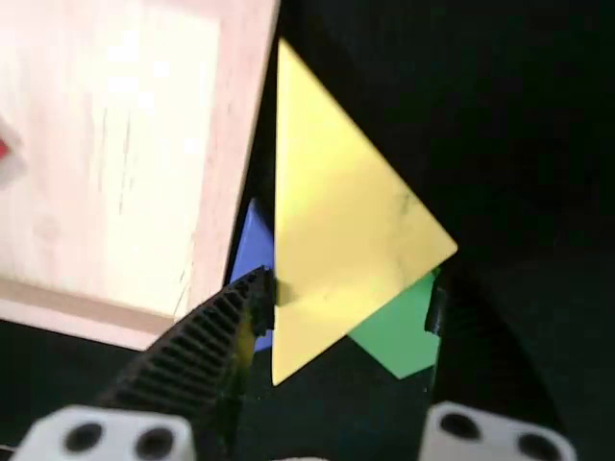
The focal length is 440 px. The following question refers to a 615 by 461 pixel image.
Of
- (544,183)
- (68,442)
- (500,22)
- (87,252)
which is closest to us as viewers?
(68,442)

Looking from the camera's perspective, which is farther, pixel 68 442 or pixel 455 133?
pixel 455 133

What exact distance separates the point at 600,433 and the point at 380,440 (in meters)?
0.094

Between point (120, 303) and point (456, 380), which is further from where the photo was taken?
point (120, 303)

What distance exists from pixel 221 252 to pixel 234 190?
0.074ft

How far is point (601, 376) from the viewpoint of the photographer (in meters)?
0.163

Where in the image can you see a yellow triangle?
(335, 241)

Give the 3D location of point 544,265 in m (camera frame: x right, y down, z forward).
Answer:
(0.074, 0.013, 0.134)

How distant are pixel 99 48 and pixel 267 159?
48mm

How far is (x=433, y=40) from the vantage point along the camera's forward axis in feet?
0.323

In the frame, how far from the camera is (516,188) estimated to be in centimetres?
11.9

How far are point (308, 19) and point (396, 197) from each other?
4.6cm

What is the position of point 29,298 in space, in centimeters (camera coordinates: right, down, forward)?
(-9.1, 2.5, 14.6)

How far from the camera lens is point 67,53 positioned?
10.4 centimetres

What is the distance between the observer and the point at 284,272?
123mm

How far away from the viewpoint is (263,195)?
126 millimetres

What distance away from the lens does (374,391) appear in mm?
176

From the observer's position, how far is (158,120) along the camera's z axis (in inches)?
4.42
